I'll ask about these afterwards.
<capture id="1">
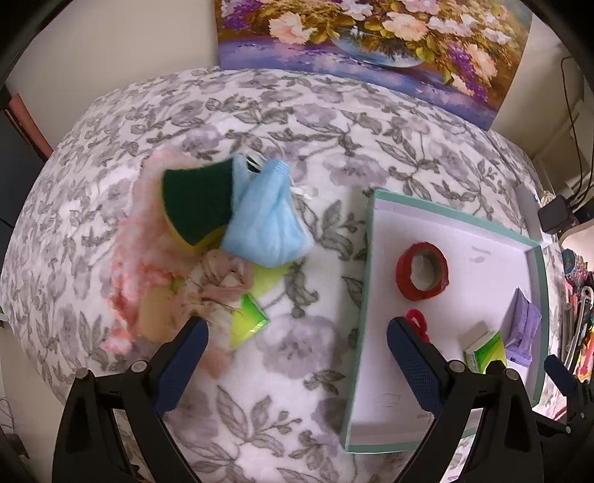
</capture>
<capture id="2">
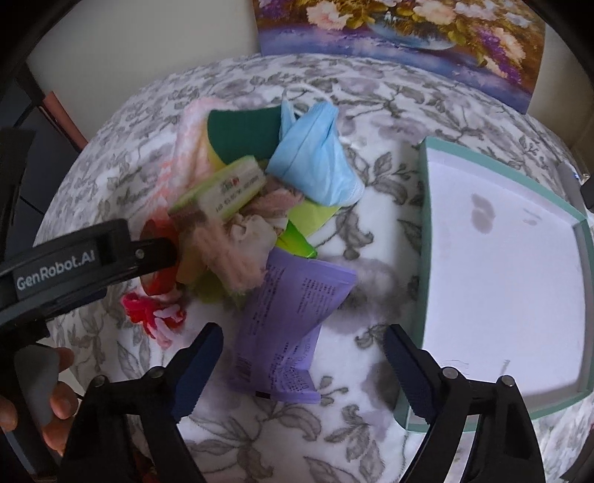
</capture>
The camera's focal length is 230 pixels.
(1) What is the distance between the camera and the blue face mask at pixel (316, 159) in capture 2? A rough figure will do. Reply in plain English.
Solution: Approximately 14 centimetres.
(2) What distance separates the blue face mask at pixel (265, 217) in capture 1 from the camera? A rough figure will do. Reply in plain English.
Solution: Depth: 16 centimetres.
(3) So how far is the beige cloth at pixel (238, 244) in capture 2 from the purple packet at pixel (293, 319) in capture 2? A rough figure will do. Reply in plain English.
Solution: Just about 5 centimetres.
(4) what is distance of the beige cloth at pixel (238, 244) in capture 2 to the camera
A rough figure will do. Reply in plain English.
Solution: 11 centimetres, roughly.
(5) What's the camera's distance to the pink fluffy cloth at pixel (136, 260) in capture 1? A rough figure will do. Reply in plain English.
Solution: Approximately 16 centimetres.
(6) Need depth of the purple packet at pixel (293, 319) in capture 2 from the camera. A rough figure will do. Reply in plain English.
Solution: I'd estimate 12 centimetres.
